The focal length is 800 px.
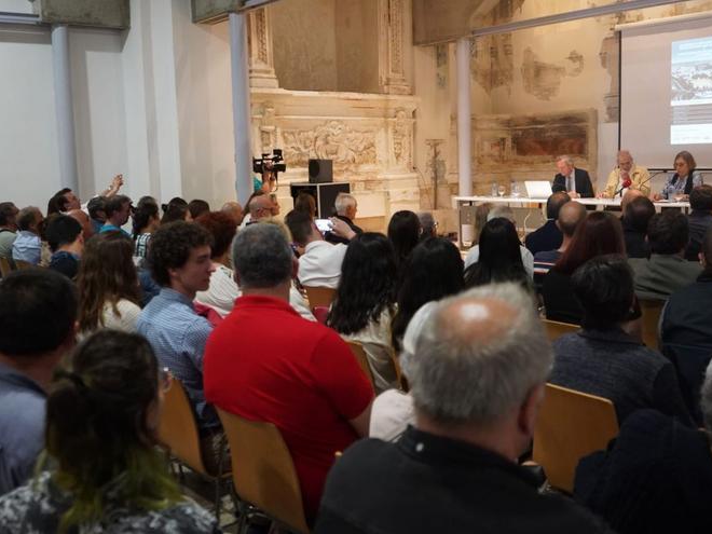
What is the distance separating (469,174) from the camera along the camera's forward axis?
13.2 m

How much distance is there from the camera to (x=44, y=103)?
11.0 metres

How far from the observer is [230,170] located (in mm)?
11399

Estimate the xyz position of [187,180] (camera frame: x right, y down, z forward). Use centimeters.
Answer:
(-232, -119, 1098)

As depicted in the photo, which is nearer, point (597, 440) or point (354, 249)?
point (597, 440)

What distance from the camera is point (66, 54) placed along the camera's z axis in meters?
10.8

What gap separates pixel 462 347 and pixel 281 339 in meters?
1.17

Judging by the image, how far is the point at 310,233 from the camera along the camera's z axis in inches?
216

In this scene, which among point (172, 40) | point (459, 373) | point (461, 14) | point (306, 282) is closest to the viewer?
point (459, 373)

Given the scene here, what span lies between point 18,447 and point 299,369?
0.80 meters

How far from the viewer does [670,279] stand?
3975mm

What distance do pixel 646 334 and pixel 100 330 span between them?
3.16m

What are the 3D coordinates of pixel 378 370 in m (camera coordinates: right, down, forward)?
(0.09, 0.43, 3.34)

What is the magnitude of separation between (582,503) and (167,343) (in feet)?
5.92

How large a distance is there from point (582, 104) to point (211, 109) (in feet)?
21.3

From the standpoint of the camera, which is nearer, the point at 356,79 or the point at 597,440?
the point at 597,440

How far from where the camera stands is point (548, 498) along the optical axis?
1.23 meters

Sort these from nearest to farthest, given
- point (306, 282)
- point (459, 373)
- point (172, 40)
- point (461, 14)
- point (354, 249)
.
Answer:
1. point (459, 373)
2. point (354, 249)
3. point (306, 282)
4. point (172, 40)
5. point (461, 14)

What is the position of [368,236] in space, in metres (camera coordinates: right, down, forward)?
(0.05, -0.13, 3.53)

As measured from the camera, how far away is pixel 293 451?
2.42 metres

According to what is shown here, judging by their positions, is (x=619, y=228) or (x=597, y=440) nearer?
(x=597, y=440)

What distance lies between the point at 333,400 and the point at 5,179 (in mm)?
9776

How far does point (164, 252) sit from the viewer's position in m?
3.31
